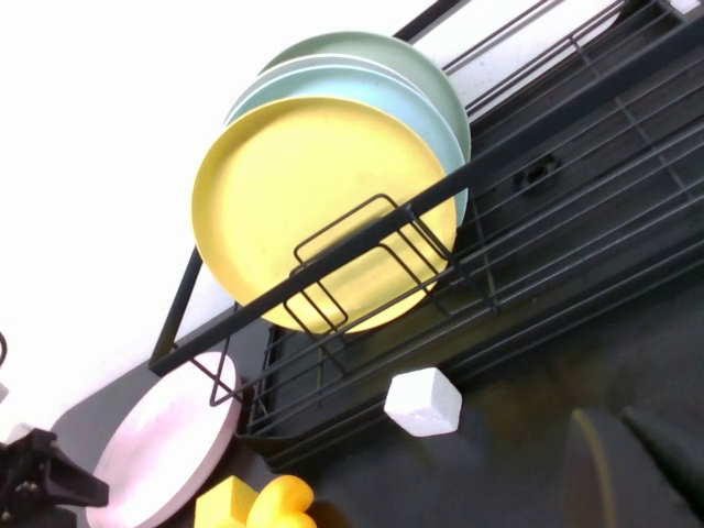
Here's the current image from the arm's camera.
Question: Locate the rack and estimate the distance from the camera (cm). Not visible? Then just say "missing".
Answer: (572, 210), 48 cm

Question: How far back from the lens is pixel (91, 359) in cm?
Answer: 86

